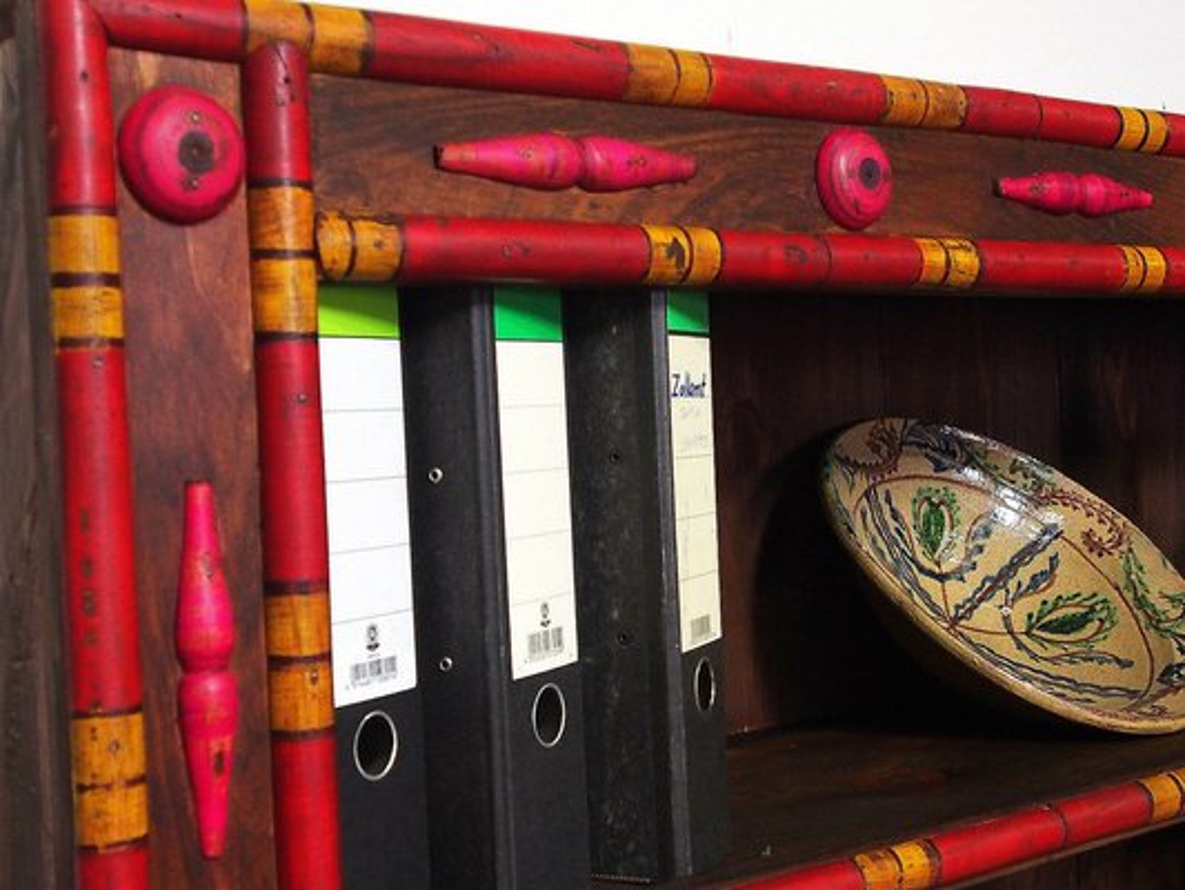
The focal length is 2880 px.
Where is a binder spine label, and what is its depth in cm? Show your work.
Position in the image: (365, 497)
Edge pixels: (356, 288), (374, 697)
Apparent size = √((374 - 356)² + (697 - 288)²) = 409 px
True size ≈ 16.2 cm
Distance from the camera = focal length · true size / apparent size = 2880 · 16.2 / 409 = 114.1 cm
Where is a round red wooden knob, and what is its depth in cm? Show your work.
Position in the image: (181, 154)
Edge pixels: (154, 90), (207, 219)
Apparent size = √((207 - 154)² + (219 - 90)²) = 139 px
True size ≈ 5.1 cm
Distance from the camera = focal length · true size / apparent size = 2880 · 5.1 / 139 = 105.7 cm
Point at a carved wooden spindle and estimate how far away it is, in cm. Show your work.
Position in the image: (207, 668)
Edge pixels: (198, 481), (212, 855)
Apparent size = √((212 - 198)² + (855 - 481)²) = 374 px
True size ≈ 13.7 cm
Distance from the camera = focal length · true size / apparent size = 2880 · 13.7 / 374 = 105.5 cm
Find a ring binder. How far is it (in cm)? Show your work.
Position in the image: (645, 581)
Edge pixels: (636, 292), (659, 875)
Apparent size = √((659 - 636)² + (875 - 292)²) = 583 px
True size ≈ 25.2 cm
Distance from the camera = focal length · true size / apparent size = 2880 · 25.2 / 583 = 124.5 cm
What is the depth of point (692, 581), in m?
1.26
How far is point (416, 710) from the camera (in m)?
1.16
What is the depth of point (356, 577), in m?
1.13
